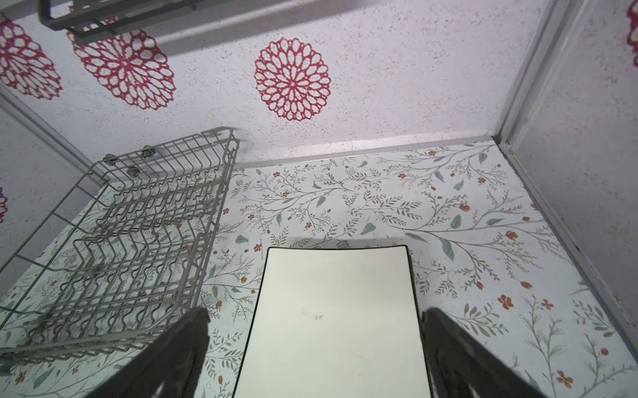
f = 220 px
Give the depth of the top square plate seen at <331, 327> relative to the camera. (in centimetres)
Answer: I'd estimate 31 cm.
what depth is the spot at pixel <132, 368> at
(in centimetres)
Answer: That's 6 cm.
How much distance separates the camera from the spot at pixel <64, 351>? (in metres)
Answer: Somewhere near 0.37 m.
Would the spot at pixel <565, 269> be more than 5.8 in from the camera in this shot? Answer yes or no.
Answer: Yes.
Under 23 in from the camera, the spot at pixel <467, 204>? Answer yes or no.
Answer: Yes.
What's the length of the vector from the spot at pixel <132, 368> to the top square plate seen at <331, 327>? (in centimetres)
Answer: Roughly 29 cm in a straight line.
